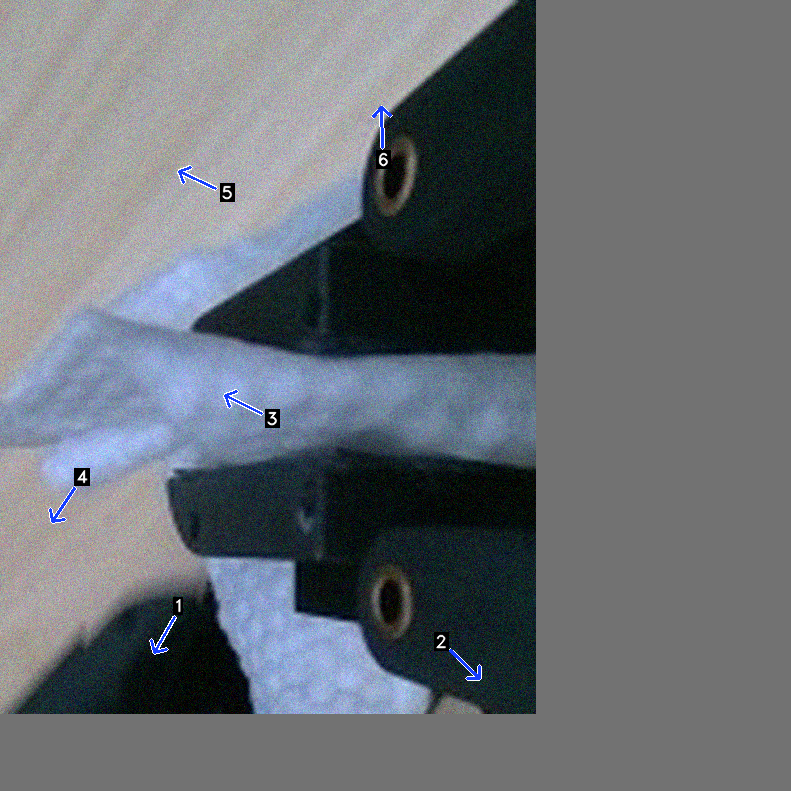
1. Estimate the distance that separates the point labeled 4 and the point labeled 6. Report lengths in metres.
0.128
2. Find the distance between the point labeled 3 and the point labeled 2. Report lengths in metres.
0.039
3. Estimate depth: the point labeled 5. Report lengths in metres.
0.226
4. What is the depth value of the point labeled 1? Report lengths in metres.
0.139
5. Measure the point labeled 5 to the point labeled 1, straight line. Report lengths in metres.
0.124
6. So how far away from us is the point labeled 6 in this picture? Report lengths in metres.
0.195
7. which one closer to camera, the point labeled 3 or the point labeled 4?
point labeled 3
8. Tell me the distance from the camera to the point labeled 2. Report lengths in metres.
0.059
